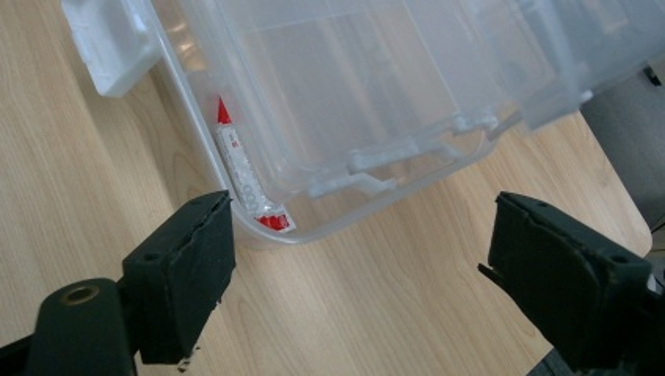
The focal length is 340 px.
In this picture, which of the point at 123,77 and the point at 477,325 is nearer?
the point at 123,77

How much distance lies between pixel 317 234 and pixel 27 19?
26.1 centimetres

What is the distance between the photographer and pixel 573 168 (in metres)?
0.399

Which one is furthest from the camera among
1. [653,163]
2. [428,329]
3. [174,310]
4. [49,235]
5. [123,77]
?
[653,163]

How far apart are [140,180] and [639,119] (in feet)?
6.733

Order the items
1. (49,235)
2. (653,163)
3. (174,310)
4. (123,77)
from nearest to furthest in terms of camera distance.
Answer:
(174,310), (123,77), (49,235), (653,163)

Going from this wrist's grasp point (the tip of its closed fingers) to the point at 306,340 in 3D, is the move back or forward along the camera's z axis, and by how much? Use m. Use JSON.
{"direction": "forward", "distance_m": 0.136}

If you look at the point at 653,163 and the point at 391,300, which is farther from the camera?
the point at 653,163

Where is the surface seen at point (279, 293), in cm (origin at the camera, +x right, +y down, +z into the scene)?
(-3.8, 7.8, 25.1)

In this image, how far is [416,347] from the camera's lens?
275 mm

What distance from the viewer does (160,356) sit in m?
0.068

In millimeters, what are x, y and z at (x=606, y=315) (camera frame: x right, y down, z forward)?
(50, 23, 62)

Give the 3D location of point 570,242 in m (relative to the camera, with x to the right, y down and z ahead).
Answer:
(0.049, 0.011, 0.069)

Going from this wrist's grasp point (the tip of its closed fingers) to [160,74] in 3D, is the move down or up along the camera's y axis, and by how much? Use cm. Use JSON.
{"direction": "up", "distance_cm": 9.5}

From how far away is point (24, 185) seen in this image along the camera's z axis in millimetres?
216

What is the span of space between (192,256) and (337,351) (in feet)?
0.702

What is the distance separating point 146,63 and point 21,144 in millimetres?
114

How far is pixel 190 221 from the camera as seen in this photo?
0.079m

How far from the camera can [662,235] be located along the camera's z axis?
1.239m

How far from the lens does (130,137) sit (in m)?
0.246

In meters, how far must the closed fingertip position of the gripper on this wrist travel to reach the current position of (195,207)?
0.051

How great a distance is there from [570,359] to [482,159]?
0.999ft

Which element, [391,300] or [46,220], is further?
[391,300]

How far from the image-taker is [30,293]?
202mm

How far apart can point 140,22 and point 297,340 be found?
22.0 cm

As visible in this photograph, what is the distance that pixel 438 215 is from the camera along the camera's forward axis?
0.317 metres

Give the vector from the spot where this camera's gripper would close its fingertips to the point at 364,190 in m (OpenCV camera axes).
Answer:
(0.019, -0.004, 0.182)
